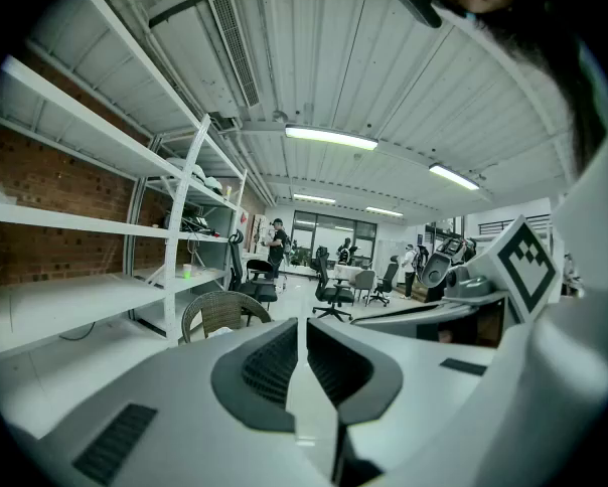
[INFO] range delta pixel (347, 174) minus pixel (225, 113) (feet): 6.3
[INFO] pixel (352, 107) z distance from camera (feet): 5.0
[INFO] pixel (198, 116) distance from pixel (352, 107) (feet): 6.1
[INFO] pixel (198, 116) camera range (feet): 3.8
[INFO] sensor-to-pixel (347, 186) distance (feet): 12.9
